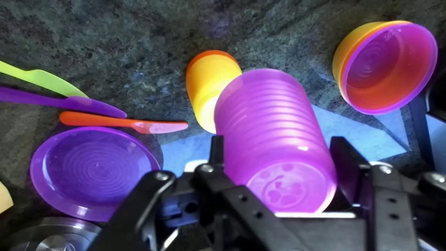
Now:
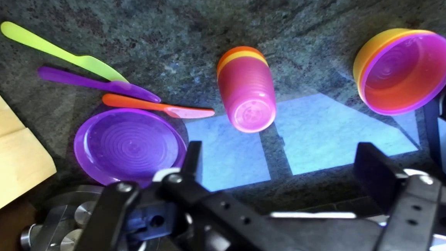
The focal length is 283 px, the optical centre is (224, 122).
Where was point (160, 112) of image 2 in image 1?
[127, 128]
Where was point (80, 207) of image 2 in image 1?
[41, 244]
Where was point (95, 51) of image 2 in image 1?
[46, 64]
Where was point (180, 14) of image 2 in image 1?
[139, 18]
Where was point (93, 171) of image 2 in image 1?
[57, 200]
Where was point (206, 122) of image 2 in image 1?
[179, 136]
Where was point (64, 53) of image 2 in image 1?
[9, 67]
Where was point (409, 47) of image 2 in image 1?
[388, 41]
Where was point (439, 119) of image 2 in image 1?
[427, 116]
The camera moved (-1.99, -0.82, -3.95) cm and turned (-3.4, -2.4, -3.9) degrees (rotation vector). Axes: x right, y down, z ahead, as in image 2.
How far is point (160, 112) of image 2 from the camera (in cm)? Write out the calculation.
Match in image 1: (127, 128)
Lens distortion: small
Corrected for the turn = (127, 128) rotated by (3.4, 2.4, 3.9) degrees = (140, 105)
Shift in x = 140 - 160 = -20 px
Pixels from centre = 140 - 224 = -84 px
Depth = (focal length * move right - pixels from centre * move ahead) / shift = (283 * (-1.99) - (-84) * (-3.95)) / (-20) = (-563.17 - 331.8) / (-20) = -894.97 / (-20) = 44.7 cm
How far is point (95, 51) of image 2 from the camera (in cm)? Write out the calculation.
Match in image 1: (46, 64)
Lens distortion: small
Corrected for the turn = (46, 64) rotated by (3.4, 2.4, 3.9) degrees = (64, 36)
Shift in x = 64 - 95 = -31 px
Pixels from centre = 64 - 224 = -160 px
Depth = (focal length * move right - pixels from centre * move ahead) / shift = (283 * (-1.99) - (-160) * (-3.95)) / (-31) = (-563.17 - 632) / (-31) = -1195.17 / (-31) = 38.6 cm
